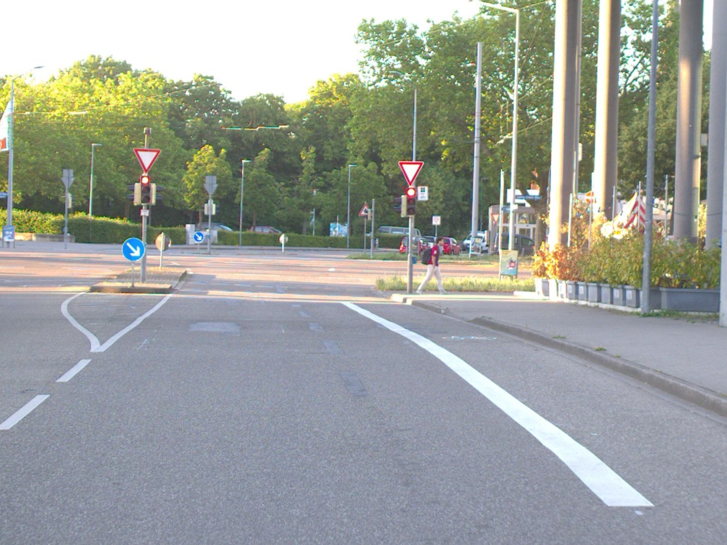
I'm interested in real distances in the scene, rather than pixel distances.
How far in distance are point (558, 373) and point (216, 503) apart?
9.77m

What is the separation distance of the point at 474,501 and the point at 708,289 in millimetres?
24459

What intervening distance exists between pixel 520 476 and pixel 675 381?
6993 millimetres

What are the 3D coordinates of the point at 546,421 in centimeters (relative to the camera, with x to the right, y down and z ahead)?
(142, 115, 1441)

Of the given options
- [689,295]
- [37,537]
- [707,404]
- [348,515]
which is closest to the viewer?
[37,537]

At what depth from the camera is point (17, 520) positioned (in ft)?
30.8

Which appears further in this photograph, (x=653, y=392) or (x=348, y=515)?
(x=653, y=392)

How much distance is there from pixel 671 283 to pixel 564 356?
43.8 ft

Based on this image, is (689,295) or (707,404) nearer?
(707,404)

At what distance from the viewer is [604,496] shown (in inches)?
409

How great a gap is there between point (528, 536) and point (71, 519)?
7.64 feet

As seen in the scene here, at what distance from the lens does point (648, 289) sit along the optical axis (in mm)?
36267

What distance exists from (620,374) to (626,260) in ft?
62.8

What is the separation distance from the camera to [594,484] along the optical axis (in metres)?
10.8

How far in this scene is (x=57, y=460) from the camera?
1176cm

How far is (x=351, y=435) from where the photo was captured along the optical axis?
43.4 feet

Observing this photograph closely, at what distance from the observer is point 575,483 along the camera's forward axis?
35.7ft

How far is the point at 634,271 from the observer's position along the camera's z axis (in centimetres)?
3780

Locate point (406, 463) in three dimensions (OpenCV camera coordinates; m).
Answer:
(0.27, 1.20, 11.73)

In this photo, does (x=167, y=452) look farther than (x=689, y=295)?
No

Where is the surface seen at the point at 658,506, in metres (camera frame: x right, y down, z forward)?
(1.59, 1.25, 9.96)

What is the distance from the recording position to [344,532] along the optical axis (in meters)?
9.19

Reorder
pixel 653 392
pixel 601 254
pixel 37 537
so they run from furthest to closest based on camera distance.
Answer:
pixel 601 254 > pixel 653 392 > pixel 37 537
